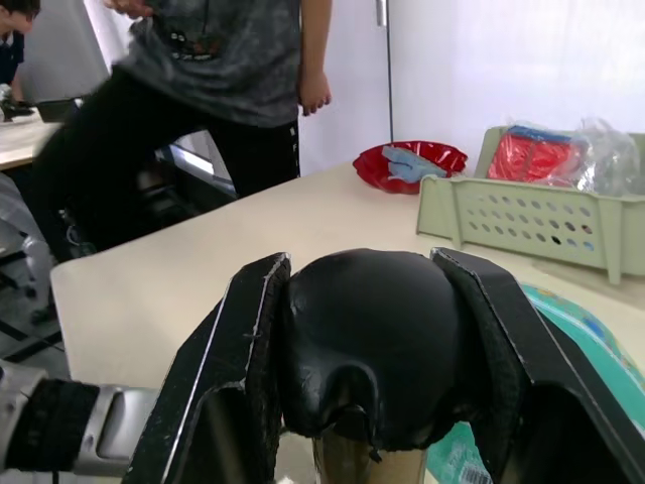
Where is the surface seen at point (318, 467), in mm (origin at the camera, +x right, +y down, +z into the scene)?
(-1, 54, 92)

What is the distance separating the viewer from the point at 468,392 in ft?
0.21

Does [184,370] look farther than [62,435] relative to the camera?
No

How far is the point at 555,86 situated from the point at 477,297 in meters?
0.81

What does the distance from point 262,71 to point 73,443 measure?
84.0 centimetres

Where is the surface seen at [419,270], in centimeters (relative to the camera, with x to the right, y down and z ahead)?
(1.9, 0.6, 7.8)

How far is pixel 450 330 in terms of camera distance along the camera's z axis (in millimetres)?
68

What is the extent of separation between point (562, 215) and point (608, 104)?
315 millimetres

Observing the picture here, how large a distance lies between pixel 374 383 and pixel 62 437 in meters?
0.30

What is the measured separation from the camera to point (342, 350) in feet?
0.21

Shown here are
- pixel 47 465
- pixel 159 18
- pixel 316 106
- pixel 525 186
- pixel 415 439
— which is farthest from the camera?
pixel 316 106

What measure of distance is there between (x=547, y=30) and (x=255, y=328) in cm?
84.5

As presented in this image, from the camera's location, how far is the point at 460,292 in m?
0.08

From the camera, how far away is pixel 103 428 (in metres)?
0.28

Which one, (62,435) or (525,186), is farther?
(525,186)

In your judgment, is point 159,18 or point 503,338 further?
point 159,18

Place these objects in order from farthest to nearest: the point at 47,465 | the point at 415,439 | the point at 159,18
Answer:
the point at 159,18
the point at 47,465
the point at 415,439

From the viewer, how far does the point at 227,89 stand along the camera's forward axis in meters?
0.92

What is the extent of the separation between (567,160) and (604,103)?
0.18 m

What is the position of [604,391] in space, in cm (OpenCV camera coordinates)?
(4.2, 2.3, 5.7)

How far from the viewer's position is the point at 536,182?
0.61 metres

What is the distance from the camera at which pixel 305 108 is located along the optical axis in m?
1.02

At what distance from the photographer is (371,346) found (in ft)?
0.21
